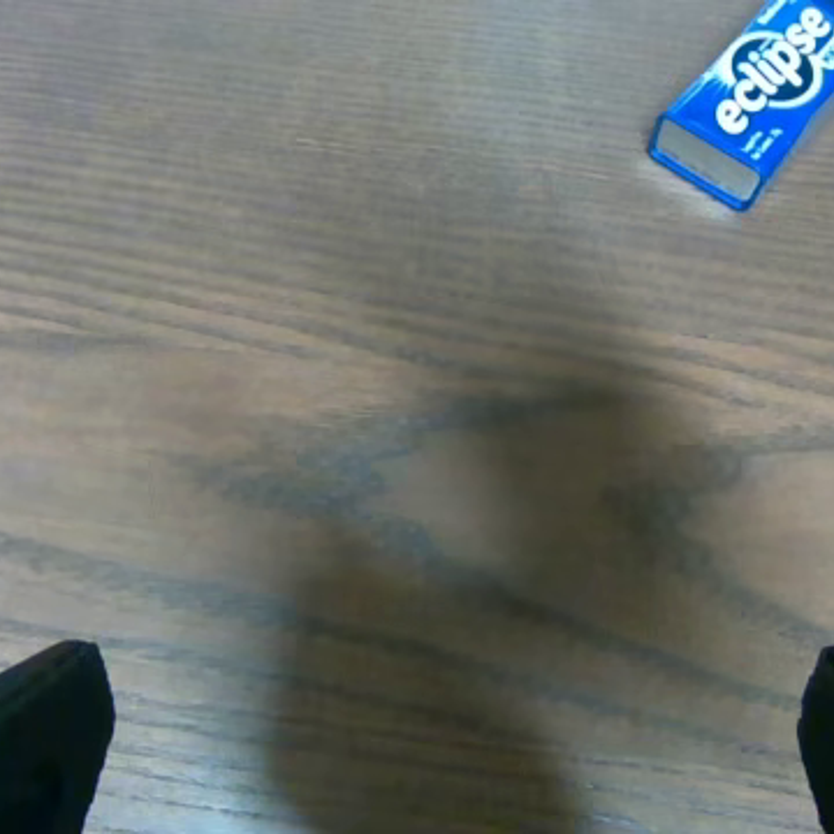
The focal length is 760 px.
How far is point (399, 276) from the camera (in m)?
0.233
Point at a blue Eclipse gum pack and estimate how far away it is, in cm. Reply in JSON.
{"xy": [730, 128], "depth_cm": 22.7}
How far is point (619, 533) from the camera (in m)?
0.203
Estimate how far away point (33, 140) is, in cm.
25.2
